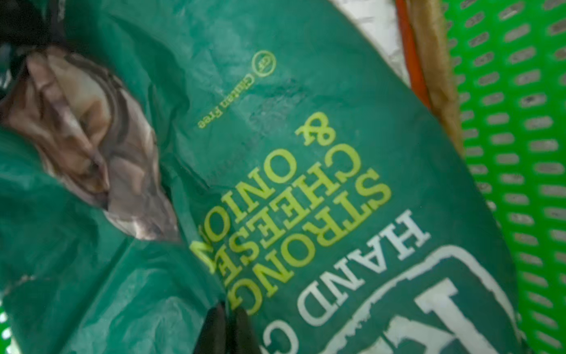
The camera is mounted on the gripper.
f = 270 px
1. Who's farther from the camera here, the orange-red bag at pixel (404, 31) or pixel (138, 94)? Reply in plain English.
The orange-red bag at pixel (404, 31), I'd say.
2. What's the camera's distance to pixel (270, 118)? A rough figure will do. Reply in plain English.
I'd say 11cm.
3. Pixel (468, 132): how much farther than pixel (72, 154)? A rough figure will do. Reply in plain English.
Pixel (468, 132) sits 6cm further back.
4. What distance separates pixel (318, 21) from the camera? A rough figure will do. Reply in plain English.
Looks like 11cm.
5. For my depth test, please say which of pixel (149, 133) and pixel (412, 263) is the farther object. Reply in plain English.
Pixel (412, 263) lies farther out.
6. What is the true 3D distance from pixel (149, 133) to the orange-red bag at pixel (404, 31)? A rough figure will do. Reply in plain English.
12cm or so.
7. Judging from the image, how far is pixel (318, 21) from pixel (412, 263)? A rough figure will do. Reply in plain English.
Roughly 10cm in a straight line.
